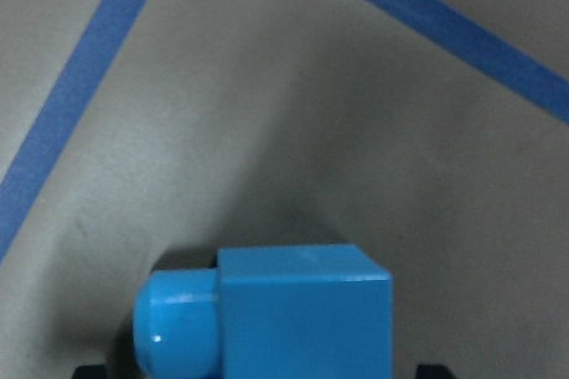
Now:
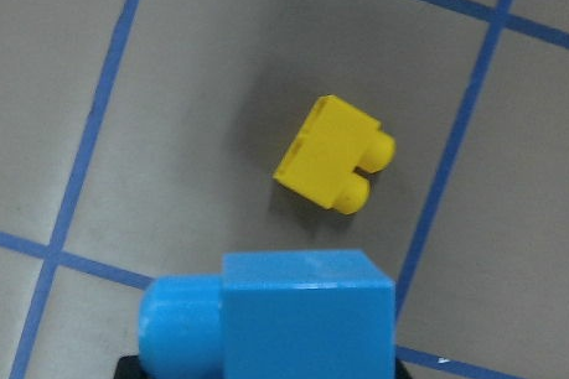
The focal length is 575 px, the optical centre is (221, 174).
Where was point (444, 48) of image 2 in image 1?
out of view
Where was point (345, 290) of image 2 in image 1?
moved
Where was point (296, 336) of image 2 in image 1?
moved
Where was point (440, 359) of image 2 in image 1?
out of view
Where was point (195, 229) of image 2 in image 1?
out of view
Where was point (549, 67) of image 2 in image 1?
out of view
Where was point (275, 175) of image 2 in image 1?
out of view
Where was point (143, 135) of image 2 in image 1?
out of view
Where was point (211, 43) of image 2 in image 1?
out of view
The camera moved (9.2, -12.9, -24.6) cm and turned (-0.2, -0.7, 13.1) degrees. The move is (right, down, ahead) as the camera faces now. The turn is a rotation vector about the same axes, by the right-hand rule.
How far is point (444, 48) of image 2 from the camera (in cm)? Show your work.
Same point in image 1: out of view, so can't triangulate
Estimated depth ≈ 38.9 cm
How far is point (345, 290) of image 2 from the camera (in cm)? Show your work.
Same point in image 1: it moved, so can't triangulate
Estimated depth ≈ 12.4 cm
